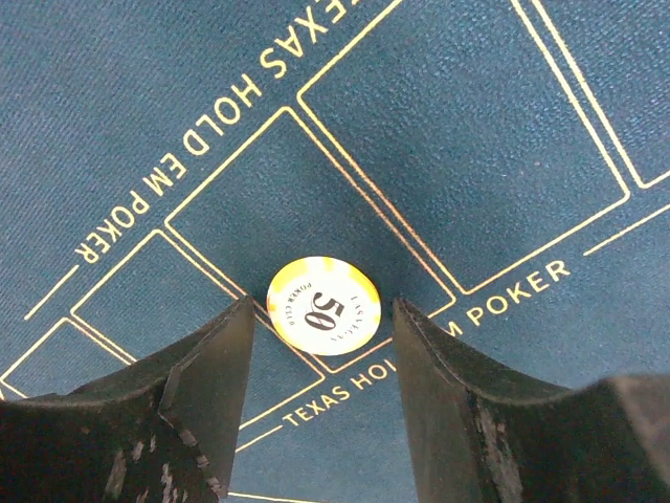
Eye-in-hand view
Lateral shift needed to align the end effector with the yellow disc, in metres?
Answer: 0.001 to the right
